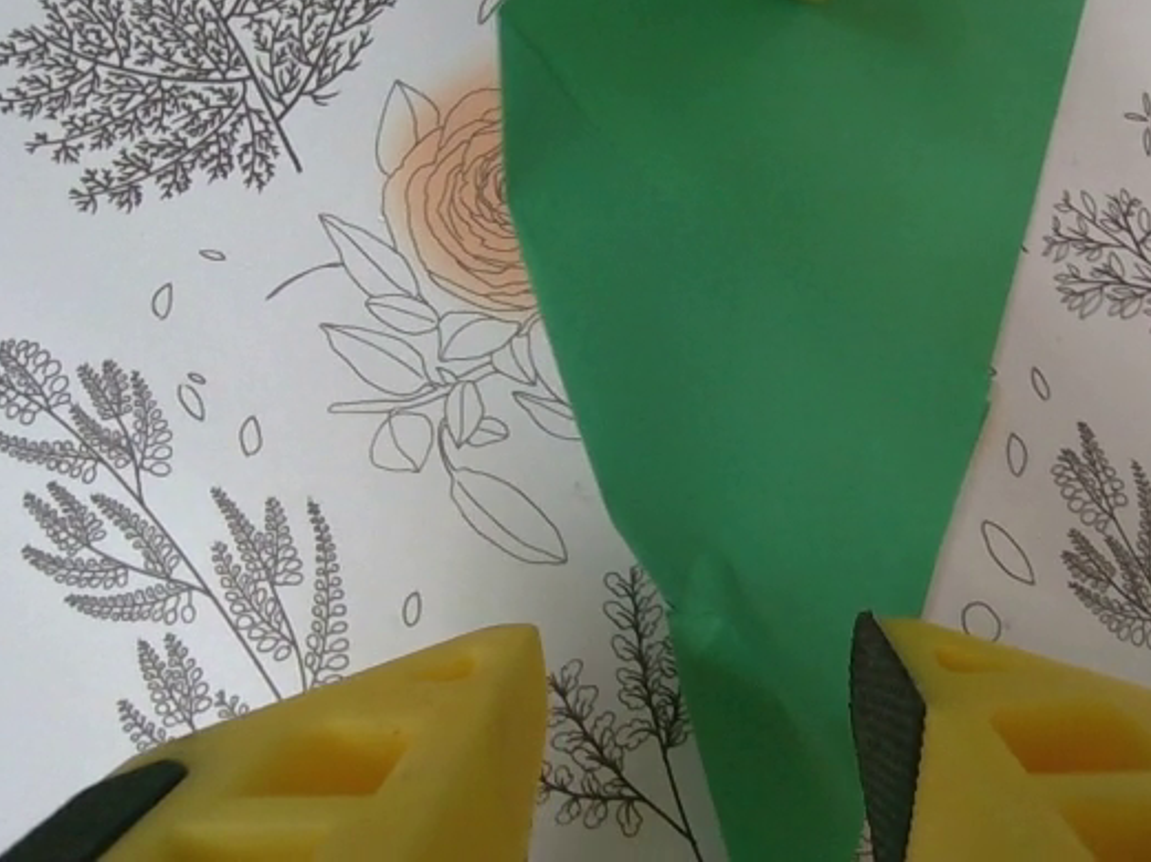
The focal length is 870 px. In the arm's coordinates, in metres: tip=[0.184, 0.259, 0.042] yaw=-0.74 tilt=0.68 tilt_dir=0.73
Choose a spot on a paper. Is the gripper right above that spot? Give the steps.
Paper: at (747, 171)
Going straight down, the gripper lands at: (684, 630)
Gap right in the picture ≈ 0.012 m
Gap up in the picture ≈ 0.069 m
Picture right, in the arm's axes = (cos(yaw), sin(yaw)) = (cos(-0.74), sin(-0.74)) = (0.738, -0.674)
Picture up, in the arm's axes = (-sin(yaw), cos(yaw)) = (0.674, 0.738)
Move = gap right · picture right + gap up · picture up = 0.012 · (0.738, -0.674) + 0.069 · (0.674, 0.738) = (0.055, 0.043) m
New position = tip + move = (0.184, 0.259) + (0.055, 0.043) = (0.239, 0.302) m
Length of the move = √(0.055² + 0.043²) = 0.070 m
Lined up (within 0.02 m)? 0.070 ≥ 0.02, so no
